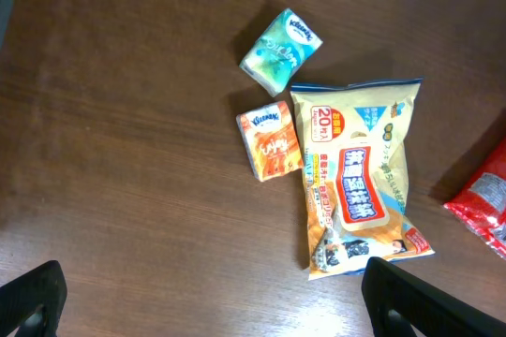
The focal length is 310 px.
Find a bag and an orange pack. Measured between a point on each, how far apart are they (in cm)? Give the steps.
Bag: pixel (483, 205), depth ≈ 35.0 cm
Orange pack: pixel (266, 126), depth ≈ 31.1 cm
Difference in the image plane ≈ 27.3 cm
Depth difference = 35.0 − 31.1 = 3.9 cm
Straight-line distance = √(difference in the image plane² + depth difference²) = √(27.3² + 3.9²) = 27.6 cm
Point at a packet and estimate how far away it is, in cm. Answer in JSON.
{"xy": [353, 118], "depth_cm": 31.9}
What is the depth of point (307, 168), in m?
0.328
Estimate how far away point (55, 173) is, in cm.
32.2
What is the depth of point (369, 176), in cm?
33.6
